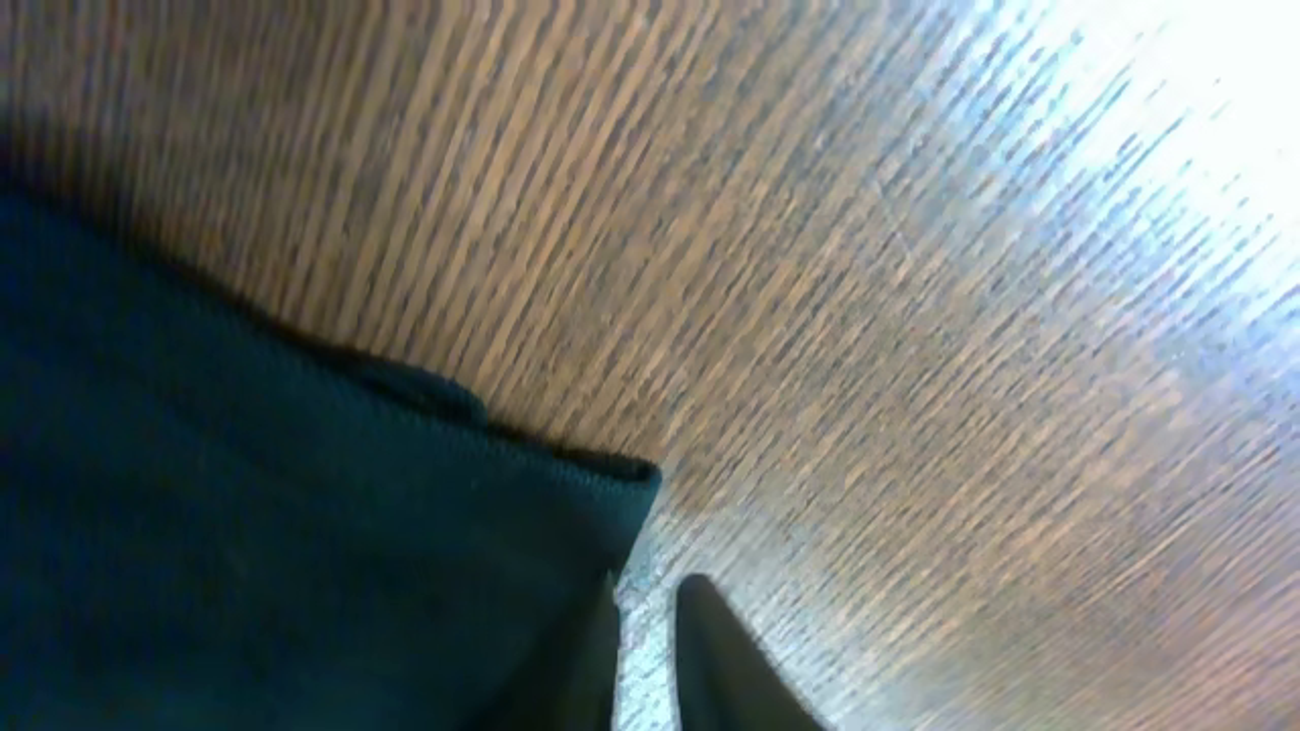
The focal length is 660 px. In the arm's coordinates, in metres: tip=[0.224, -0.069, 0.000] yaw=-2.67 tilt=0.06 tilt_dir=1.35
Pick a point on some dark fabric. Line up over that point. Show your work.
Dark fabric: at (299, 557)
Where the gripper would land: (646, 548)
Error right in the image ≈ -0.058 m
Error up in the image ≈ -0.003 m
Image right, in the arm's axes = (cos(yaw), sin(yaw)) = (cos(-2.67), sin(-2.67)) = (-0.891, -0.454)
Image up, in the arm's axes = (-sin(yaw), cos(yaw)) = (0.454, -0.891)
Move = error right × image right + error up × image up = -0.058 × (-0.891, -0.454) + (-0.003) × (0.454, -0.891) = (0.050, 0.029) m
New position = tip + move = (0.224, -0.069) + (0.050, 0.029) = (0.274, -0.040) m
Length of the move = √(0.050² + 0.029²) = 0.058 m
Lined up before the move (within 0.02 m)? 0.058 ≥ 0.02, so no
